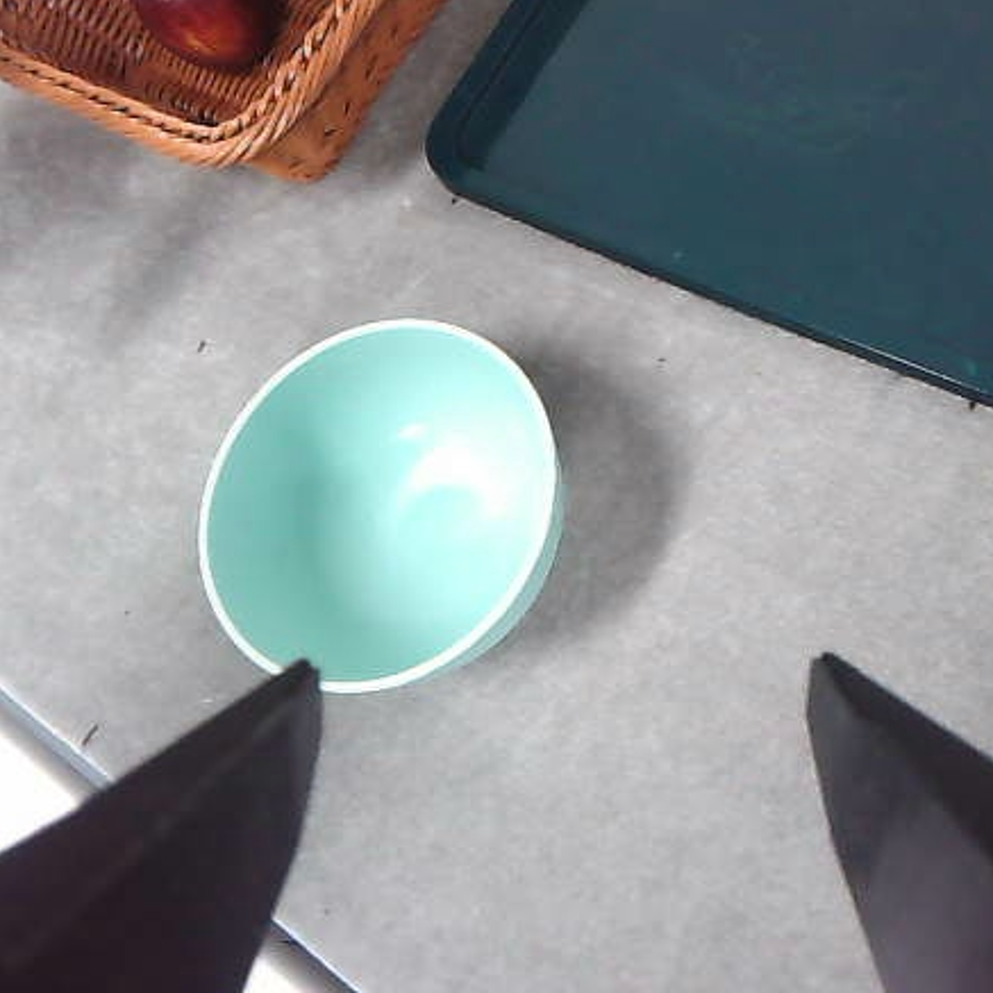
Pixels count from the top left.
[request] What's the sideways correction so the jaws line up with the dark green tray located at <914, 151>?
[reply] Right: 12.3 centimeters
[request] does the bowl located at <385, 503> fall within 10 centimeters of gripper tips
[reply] No
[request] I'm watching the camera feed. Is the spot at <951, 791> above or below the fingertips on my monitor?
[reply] Below
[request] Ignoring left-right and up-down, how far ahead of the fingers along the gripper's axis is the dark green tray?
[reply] 26.8 centimeters
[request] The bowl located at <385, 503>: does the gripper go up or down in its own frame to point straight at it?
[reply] Down
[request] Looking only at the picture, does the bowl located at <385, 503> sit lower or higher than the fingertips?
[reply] Higher
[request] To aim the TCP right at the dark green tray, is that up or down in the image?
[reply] Up
